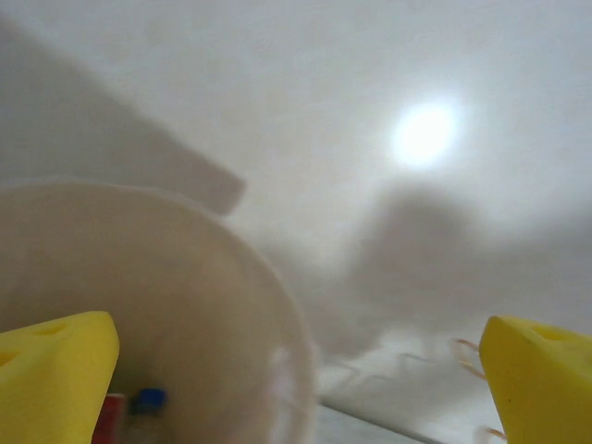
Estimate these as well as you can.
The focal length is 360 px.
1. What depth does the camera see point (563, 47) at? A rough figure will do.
33 centimetres.
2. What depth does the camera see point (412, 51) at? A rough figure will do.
33 centimetres.
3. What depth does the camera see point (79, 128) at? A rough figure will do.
39 centimetres.
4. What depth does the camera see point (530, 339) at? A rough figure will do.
8 centimetres.
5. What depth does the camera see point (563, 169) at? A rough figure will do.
39 centimetres.
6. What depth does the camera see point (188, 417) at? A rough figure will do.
39 centimetres.
